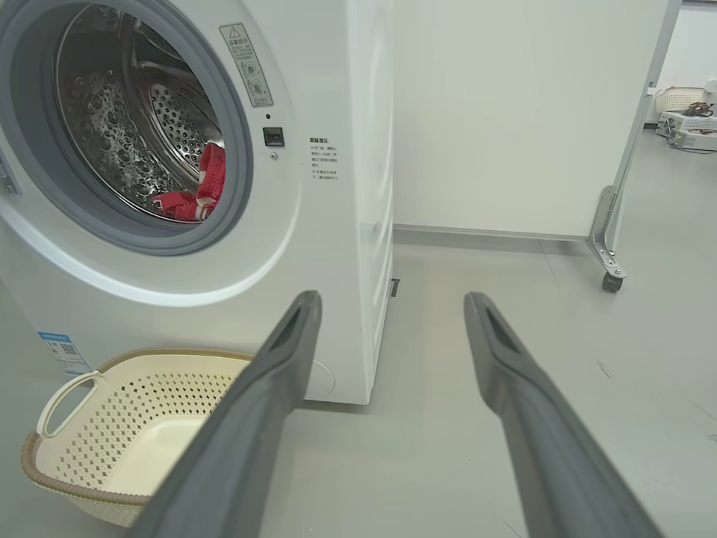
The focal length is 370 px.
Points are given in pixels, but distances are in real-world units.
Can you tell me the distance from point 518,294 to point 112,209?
2.688 feet

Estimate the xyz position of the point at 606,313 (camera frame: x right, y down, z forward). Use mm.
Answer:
(558, 101, 802)

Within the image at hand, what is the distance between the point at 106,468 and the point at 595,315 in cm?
94.1

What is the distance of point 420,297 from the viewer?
2.852 feet

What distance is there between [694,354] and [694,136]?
2002mm

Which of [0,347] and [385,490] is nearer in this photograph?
[385,490]

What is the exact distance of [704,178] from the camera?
59.92 inches

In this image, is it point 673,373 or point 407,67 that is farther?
point 407,67

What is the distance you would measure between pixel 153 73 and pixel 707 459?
112.3 cm

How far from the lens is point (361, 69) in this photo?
36.0 centimetres

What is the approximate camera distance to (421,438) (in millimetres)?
564

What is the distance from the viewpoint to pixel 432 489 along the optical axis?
0.497 metres

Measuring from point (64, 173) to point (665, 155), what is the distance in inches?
97.64

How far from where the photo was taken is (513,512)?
0.463 meters

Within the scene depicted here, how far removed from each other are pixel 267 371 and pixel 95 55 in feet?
2.307

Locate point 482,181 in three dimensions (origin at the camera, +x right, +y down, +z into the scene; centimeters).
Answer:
(31.6, -22.4, 92.7)

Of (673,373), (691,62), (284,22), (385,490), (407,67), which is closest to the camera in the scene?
(284,22)

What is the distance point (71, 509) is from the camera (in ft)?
1.615

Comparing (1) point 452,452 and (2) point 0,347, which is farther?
(2) point 0,347

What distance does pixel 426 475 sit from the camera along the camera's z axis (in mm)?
514

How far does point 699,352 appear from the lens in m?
0.688

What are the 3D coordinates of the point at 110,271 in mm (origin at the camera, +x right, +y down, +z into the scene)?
(-349, 4, 531)

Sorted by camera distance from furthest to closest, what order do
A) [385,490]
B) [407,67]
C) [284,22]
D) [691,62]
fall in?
[691,62] → [407,67] → [385,490] → [284,22]
